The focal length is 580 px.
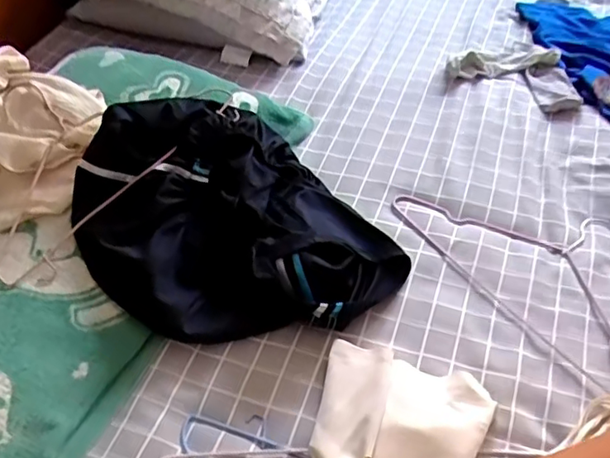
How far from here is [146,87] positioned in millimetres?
819

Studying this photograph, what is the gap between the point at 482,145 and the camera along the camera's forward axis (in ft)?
2.833

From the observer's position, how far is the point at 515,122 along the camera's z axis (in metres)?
0.893

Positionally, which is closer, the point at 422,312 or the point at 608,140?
the point at 422,312

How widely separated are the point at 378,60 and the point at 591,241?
0.481 m

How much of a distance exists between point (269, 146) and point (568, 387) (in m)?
0.486

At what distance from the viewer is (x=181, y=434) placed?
0.597m

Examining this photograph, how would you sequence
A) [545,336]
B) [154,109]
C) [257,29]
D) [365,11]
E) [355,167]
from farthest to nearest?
[365,11]
[257,29]
[355,167]
[154,109]
[545,336]

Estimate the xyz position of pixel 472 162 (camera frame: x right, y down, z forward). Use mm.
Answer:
(244, -97, 840)

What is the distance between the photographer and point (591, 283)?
0.697m

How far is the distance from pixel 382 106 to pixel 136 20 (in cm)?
48.1

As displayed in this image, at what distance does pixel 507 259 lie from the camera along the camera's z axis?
726mm

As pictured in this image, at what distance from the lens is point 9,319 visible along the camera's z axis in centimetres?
60.5

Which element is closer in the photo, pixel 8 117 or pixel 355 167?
pixel 8 117

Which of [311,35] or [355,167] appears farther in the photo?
[311,35]

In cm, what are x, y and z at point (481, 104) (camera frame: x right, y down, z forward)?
(28.3, -20.0, 92.6)

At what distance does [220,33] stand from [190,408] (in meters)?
0.640

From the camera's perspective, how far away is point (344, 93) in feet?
3.087

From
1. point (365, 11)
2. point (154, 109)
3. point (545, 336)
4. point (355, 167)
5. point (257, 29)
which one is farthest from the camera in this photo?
point (365, 11)

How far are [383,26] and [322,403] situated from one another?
77.2 cm

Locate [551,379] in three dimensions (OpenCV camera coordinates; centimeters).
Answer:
(26.5, 16.2, 62.0)

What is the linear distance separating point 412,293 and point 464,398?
0.482ft

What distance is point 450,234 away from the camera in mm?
757
